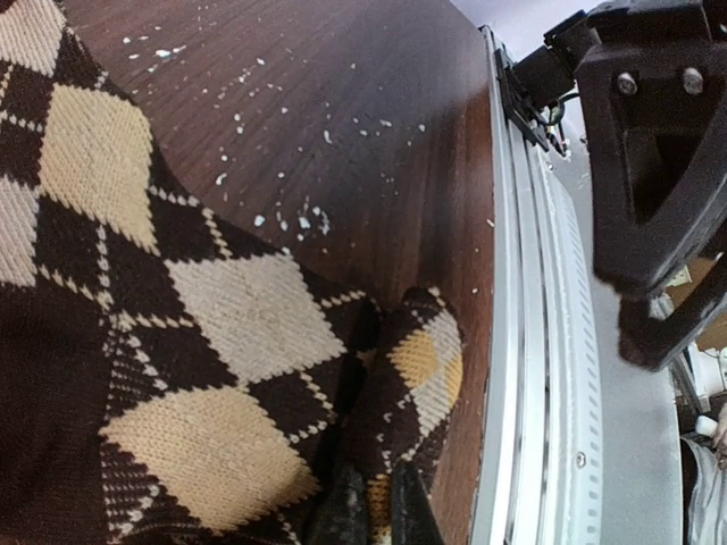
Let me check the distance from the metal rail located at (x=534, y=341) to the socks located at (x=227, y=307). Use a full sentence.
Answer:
The distance separating the metal rail located at (x=534, y=341) and the socks located at (x=227, y=307) is roughly 17.1 cm.
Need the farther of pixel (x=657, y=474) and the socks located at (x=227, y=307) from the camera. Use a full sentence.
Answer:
In this photo, of pixel (x=657, y=474) and the socks located at (x=227, y=307), the more distant one is pixel (x=657, y=474).
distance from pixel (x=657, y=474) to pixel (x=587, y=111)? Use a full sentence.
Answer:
From pixel (x=657, y=474) to pixel (x=587, y=111) it is 42.8 cm.
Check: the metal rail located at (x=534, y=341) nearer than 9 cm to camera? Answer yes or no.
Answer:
No.
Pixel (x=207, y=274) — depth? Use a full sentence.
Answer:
By my estimate, pixel (x=207, y=274) is 8.7 cm from the camera.
